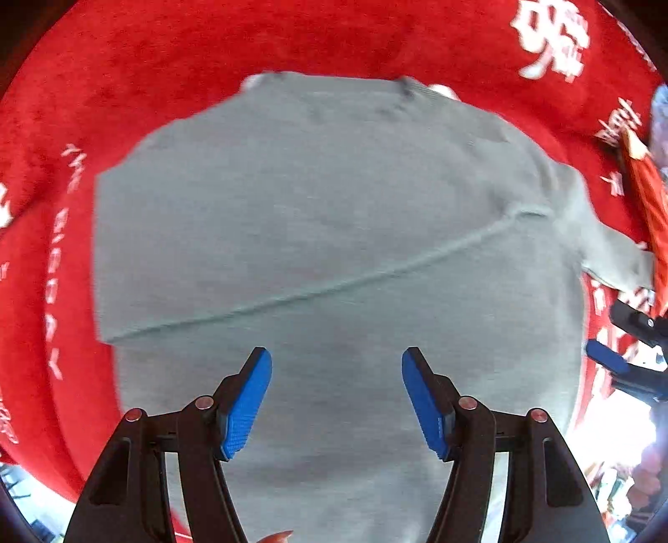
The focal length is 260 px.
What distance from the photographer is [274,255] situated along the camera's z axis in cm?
16.2

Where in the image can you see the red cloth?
(292,37)

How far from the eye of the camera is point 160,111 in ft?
0.59

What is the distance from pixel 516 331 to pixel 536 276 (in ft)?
0.19

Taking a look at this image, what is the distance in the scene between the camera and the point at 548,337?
0.569 feet

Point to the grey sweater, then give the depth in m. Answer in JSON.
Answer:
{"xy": [334, 217], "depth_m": 0.169}

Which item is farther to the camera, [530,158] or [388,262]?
[530,158]

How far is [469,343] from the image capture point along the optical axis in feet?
0.54

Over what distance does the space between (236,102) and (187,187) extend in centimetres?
10.0

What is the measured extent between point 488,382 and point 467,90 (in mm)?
313

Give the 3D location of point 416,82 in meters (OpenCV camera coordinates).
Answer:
(0.086, -0.216, 0.207)

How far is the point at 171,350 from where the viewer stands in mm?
146

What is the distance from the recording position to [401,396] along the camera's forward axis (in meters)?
0.16

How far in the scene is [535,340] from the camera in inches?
6.76

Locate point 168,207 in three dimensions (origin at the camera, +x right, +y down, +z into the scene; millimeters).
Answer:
(-127, -57, 160)

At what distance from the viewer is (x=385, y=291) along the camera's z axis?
166 millimetres

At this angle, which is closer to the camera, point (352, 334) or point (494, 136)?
point (352, 334)

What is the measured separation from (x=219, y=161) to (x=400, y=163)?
14.1 cm

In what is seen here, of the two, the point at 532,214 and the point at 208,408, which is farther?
the point at 532,214
